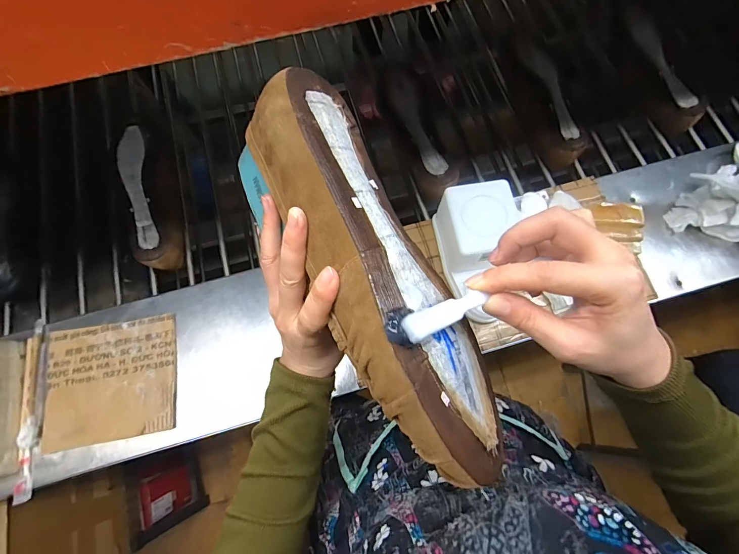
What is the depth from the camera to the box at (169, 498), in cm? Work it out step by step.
Edges: (188, 466), (142, 530)
True span across the view ~ 22.4 cm
Apparent span = sqrt((188 - 142)**2 + (530 - 466)**2) = 79 px
Focal length ~ 360 px
Distance from the camera = focal length * true span / apparent span = 360 * 22.4 / 79 = 102.1 cm
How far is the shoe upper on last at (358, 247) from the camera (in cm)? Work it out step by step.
Edges: (267, 81), (492, 485)
True span across the view ~ 31.2 cm
Apparent span = sqrt((492 - 267)**2 + (485 - 81)**2) = 462 px
Distance from the camera = focal length * true span / apparent span = 360 * 31.2 / 462 = 24.3 cm
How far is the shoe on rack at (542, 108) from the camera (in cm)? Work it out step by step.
Edges: (510, 31), (568, 167)
True span across the view ~ 28.2 cm
Apparent span = sqrt((568 - 510)**2 + (167 - 31)**2) = 148 px
Distance from the camera = focal length * true span / apparent span = 360 * 28.2 / 148 = 68.6 cm
